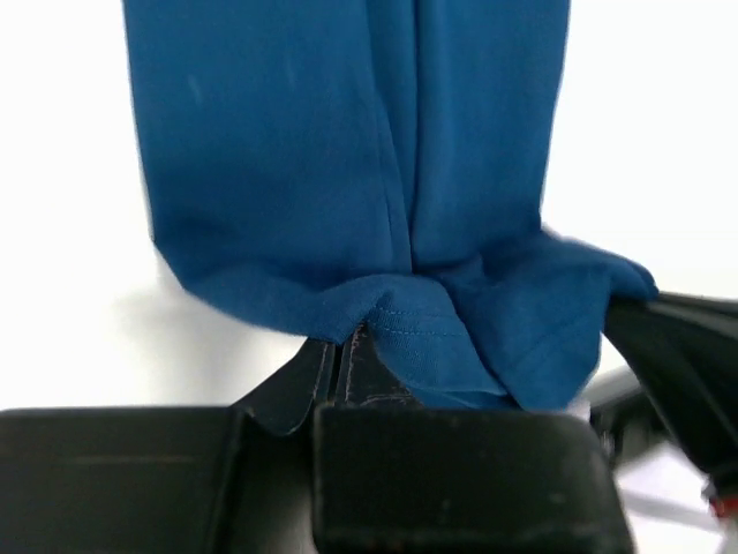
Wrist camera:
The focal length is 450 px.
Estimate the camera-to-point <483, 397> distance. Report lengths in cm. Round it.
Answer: 18
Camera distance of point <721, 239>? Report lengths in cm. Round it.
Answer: 38
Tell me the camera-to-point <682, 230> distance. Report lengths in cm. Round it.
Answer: 35
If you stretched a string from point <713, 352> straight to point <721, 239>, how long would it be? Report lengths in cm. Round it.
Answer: 29
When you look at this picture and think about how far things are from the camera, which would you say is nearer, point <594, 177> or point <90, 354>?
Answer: point <90, 354>
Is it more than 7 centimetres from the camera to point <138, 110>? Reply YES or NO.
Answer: YES
